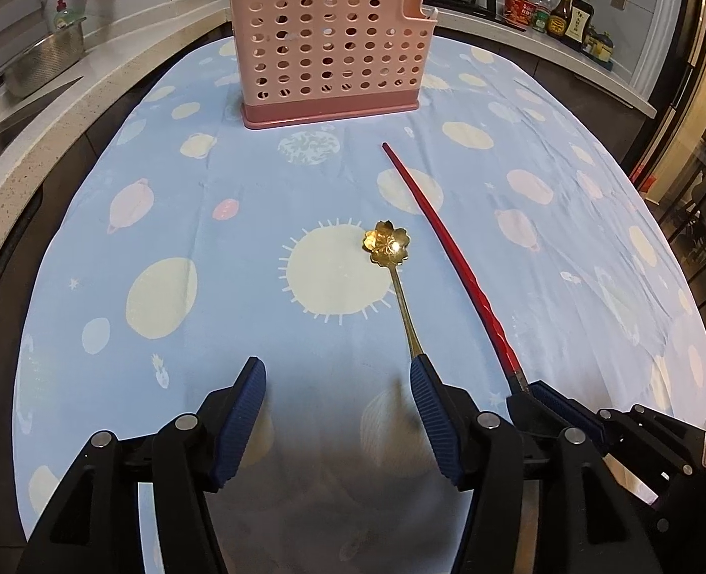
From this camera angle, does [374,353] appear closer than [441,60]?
Yes

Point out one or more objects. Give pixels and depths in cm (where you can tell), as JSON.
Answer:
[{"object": "chopstick", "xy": [447, 249], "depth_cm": 19.0}, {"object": "holder", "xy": [330, 47], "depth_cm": 20.1}, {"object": "steel colander", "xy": [44, 59]}]

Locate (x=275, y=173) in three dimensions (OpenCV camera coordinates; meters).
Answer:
(-0.057, -0.084, 0.214)

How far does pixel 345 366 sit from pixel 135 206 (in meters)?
0.195

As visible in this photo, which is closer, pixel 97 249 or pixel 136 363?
pixel 136 363

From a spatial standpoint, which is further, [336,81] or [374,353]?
[336,81]

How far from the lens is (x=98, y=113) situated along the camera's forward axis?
0.238 metres

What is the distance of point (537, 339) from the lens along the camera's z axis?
16.3 centimetres

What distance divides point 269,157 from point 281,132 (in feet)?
0.128

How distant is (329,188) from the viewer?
8.22 inches

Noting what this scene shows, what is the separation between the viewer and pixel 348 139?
0.794ft

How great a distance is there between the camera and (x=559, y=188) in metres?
0.243

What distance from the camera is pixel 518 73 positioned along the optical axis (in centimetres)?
43.8

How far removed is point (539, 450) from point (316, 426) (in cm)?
9.7

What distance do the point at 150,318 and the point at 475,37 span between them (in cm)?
82.6

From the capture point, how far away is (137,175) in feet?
0.680

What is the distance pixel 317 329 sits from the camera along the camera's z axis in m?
0.157

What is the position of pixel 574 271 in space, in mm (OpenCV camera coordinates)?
(170, -11, 193)
